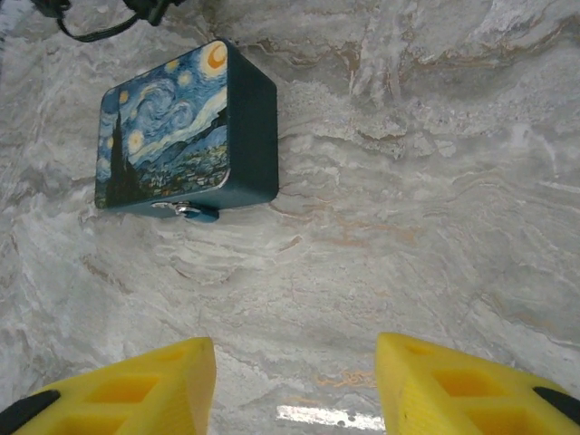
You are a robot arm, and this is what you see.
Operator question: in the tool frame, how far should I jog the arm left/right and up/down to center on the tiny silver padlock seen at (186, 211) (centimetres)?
10.1 centimetres left; 6.7 centimetres down
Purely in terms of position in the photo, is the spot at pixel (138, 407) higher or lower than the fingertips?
lower
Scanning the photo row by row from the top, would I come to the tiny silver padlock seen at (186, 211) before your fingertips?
yes
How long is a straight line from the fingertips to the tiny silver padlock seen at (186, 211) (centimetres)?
26.8 centimetres
